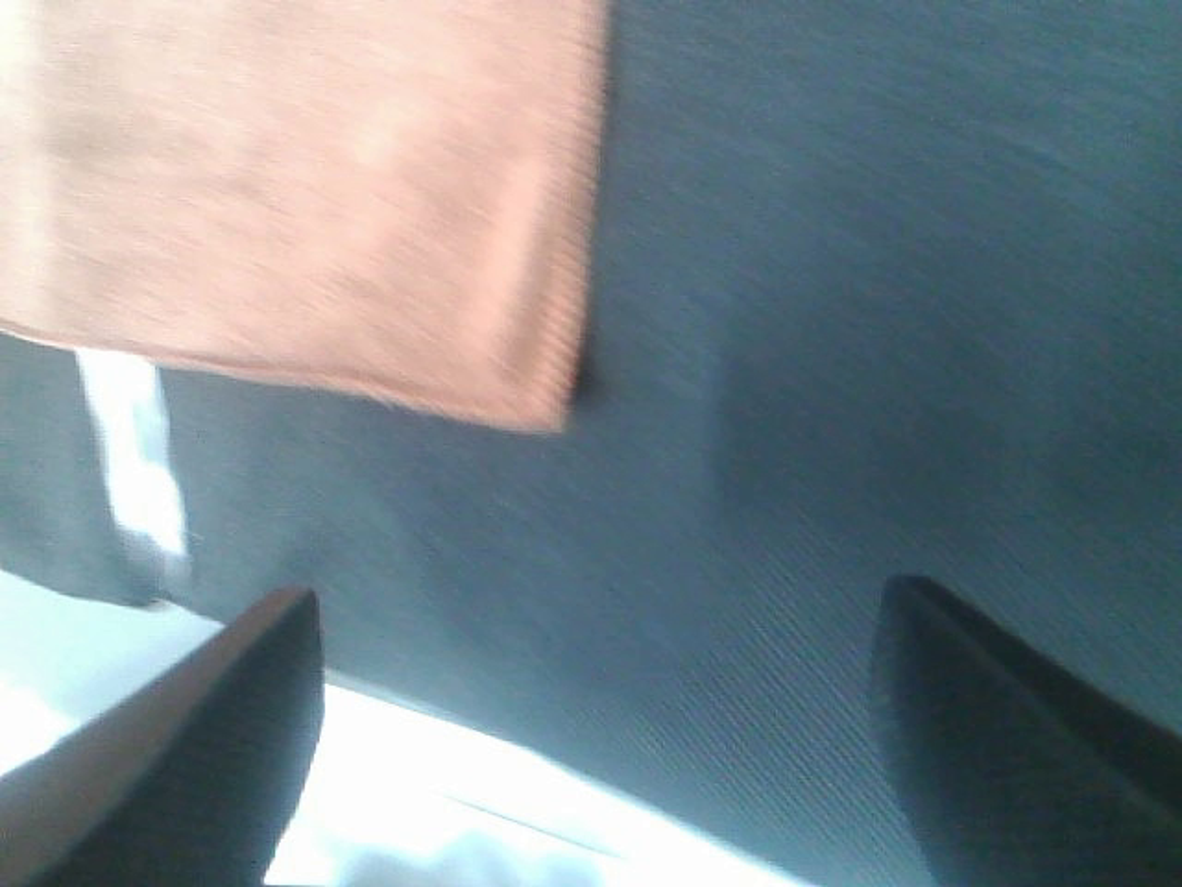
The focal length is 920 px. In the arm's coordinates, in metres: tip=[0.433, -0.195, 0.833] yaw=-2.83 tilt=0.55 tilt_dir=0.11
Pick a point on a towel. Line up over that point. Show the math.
Towel: at (335, 194)
Going straight down, the gripper lands at: (771, 492)
Error right in the picture ≈ -0.113 m
Error up in the picture ≈ 0.053 m
Picture right, in the arm's axes = (cos(yaw), sin(yaw)) = (cos(-2.83), sin(-2.83)) = (-0.952, -0.307)
Picture up, in the arm's axes = (-sin(yaw), cos(yaw)) = (0.307, -0.952)
Move = error right · picture right + error up · picture up = -0.113 · (-0.952, -0.307) + 0.053 · (0.307, -0.952) = (0.124, -0.016) m
New position = tip + move = (0.433, -0.195) + (0.124, -0.016) = (0.557, -0.211) m
Length of the move = √(0.124² + (-0.016)²) = 0.125 m
Lined up before the move (within 0.02 m)? 0.125 ≥ 0.02, so no
